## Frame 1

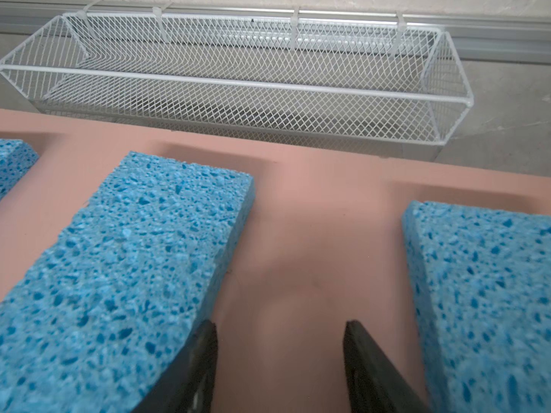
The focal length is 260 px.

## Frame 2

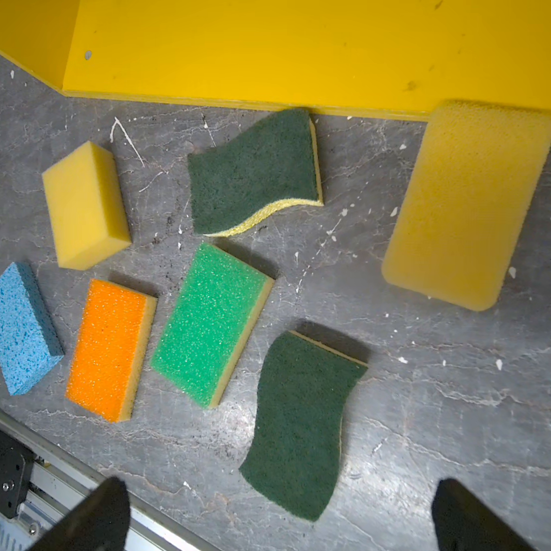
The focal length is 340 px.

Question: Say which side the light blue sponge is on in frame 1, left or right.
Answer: right

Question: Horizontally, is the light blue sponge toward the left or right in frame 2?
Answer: left

